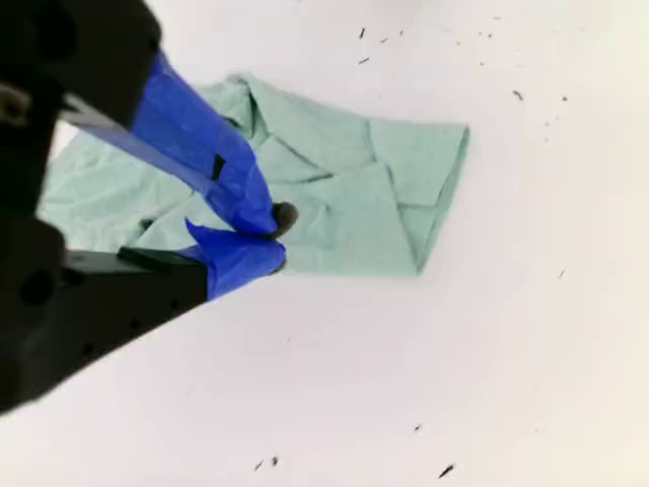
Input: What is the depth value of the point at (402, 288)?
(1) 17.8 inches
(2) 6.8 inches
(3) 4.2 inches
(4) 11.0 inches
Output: 4
